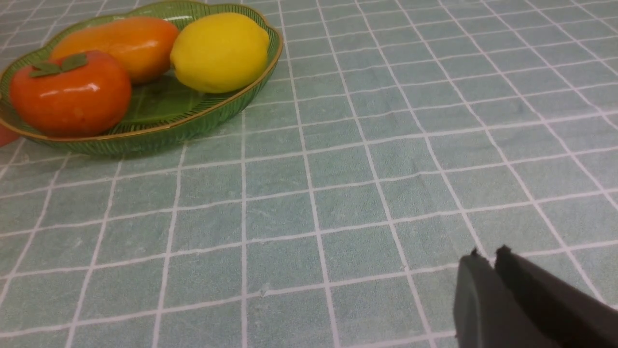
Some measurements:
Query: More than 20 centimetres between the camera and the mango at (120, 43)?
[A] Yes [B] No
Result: A
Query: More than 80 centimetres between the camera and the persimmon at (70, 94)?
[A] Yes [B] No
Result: B
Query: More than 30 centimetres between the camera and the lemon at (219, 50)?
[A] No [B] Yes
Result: B
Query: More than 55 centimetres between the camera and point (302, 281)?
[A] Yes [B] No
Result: B
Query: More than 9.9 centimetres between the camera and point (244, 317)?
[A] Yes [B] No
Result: A
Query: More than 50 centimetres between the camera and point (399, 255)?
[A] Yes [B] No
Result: B
